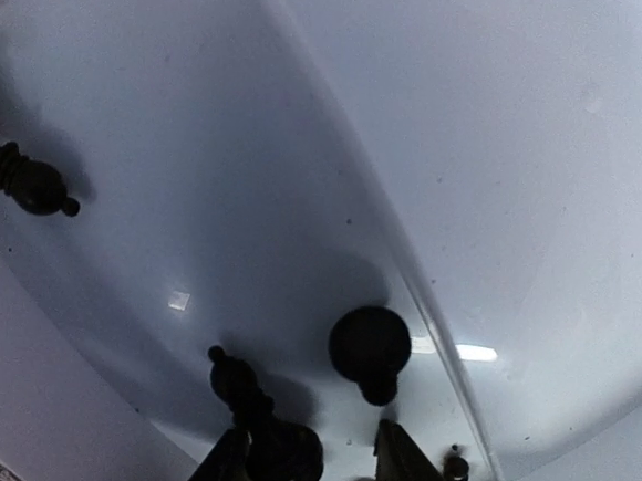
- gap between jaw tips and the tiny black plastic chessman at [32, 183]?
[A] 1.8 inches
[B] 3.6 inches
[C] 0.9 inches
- [B]
